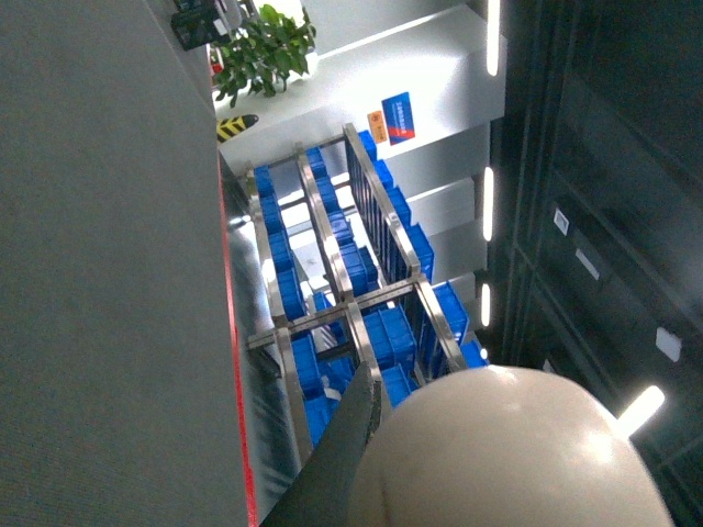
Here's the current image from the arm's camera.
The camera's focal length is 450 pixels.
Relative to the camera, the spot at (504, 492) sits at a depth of 3.0 inches.
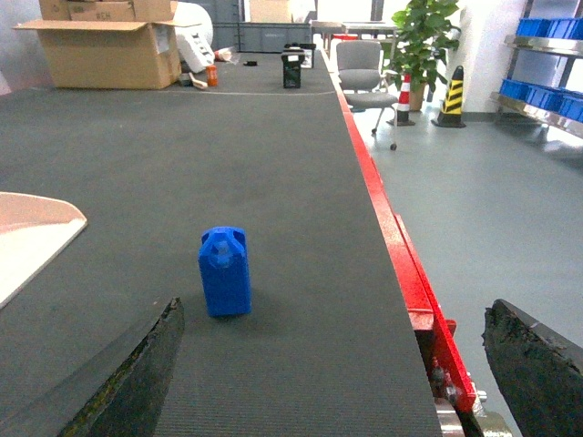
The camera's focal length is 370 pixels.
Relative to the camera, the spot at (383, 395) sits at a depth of 12.5 inches.
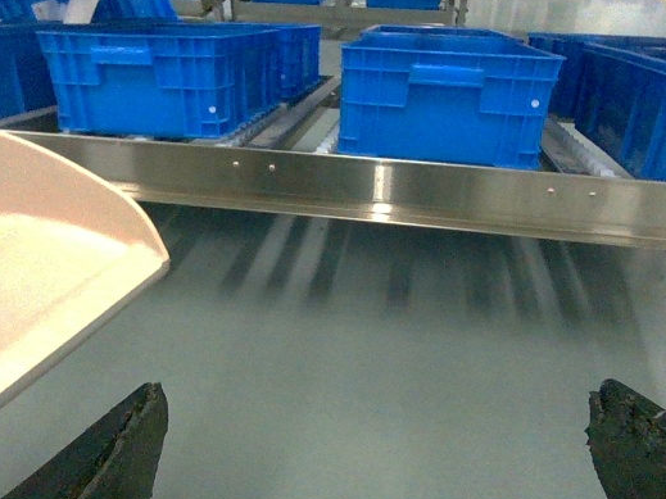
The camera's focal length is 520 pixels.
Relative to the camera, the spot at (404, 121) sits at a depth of 31.6 inches.
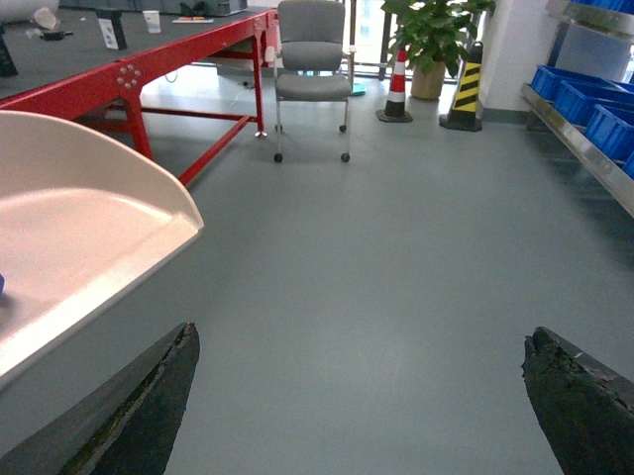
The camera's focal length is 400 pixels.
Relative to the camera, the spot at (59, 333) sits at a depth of 8.5 inches.
